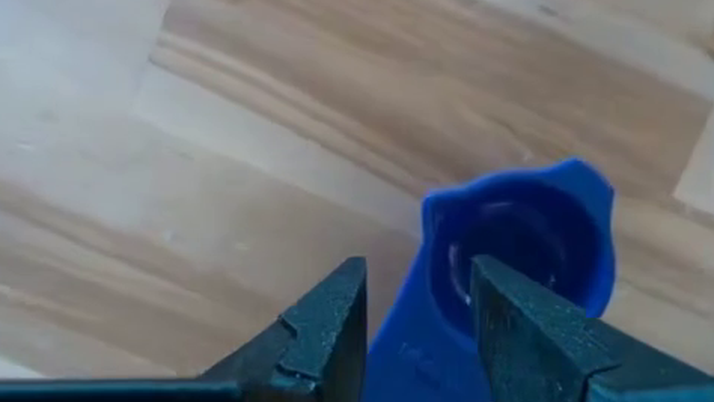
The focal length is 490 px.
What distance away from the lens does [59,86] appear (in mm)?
157

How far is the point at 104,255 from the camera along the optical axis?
6.32 inches

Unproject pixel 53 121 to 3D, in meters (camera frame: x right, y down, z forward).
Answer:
(-0.096, -0.025, 0.158)

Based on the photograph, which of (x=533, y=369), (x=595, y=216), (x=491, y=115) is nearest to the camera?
(x=533, y=369)

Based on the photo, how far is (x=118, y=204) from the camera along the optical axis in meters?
0.16

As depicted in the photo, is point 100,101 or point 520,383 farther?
point 100,101

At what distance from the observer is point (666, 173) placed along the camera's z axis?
153 millimetres

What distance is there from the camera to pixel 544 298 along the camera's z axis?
8.1 cm

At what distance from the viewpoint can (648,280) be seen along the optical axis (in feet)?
0.51

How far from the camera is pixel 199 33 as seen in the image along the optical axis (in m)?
0.15

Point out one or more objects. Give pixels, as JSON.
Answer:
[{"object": "glossy purple cup", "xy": [512, 259]}]

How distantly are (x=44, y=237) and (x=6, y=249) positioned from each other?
0.51 inches

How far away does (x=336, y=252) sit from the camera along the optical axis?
0.519 ft

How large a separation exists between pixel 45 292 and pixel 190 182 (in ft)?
0.20

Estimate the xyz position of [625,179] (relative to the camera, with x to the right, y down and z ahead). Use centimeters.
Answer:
(8.7, -0.7, 15.3)

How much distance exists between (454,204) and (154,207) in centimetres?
9.5

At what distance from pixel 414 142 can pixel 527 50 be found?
4.6 cm
